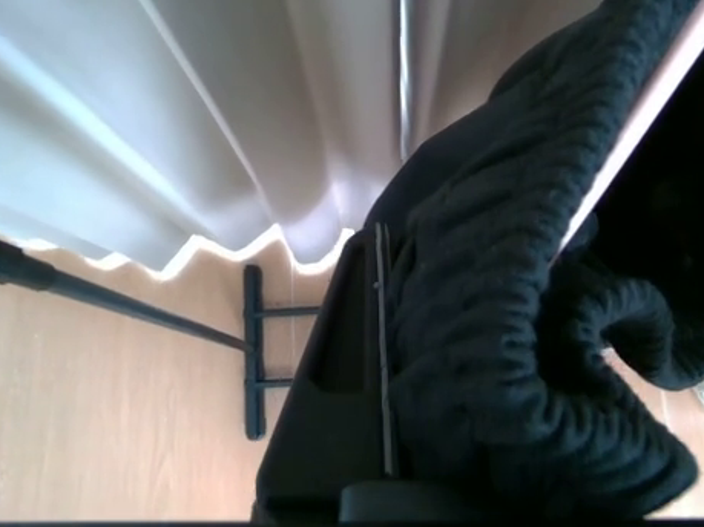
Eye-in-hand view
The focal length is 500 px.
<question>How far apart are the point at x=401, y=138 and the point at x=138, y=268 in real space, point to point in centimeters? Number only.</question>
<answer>83.1</answer>
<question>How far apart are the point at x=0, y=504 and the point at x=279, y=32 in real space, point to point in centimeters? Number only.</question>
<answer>121.8</answer>
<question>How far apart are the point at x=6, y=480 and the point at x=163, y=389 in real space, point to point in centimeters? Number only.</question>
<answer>39.1</answer>
